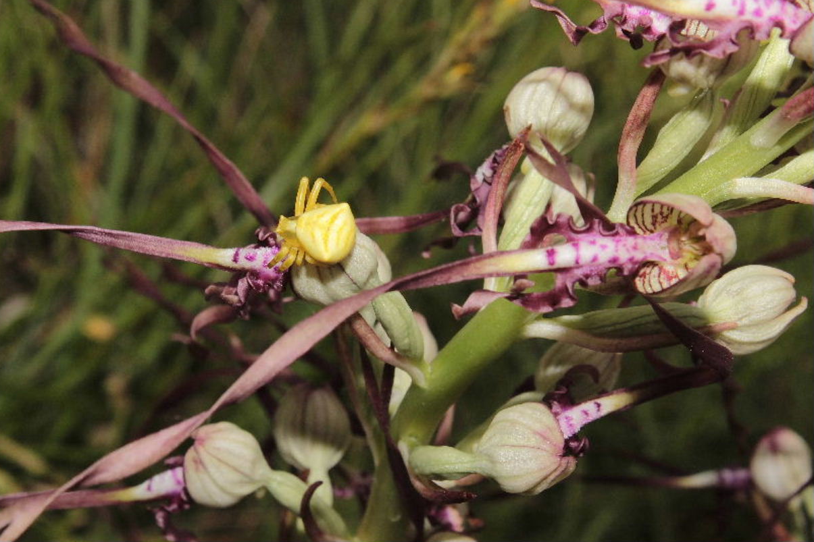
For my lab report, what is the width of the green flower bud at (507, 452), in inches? Close to 0.3 inches.
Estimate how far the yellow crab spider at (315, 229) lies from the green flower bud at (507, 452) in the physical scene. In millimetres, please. About 25 millimetres apart.
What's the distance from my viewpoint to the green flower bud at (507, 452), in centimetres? 13.2 centimetres, roughly.
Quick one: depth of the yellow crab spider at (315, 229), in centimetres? 12.8 centimetres.
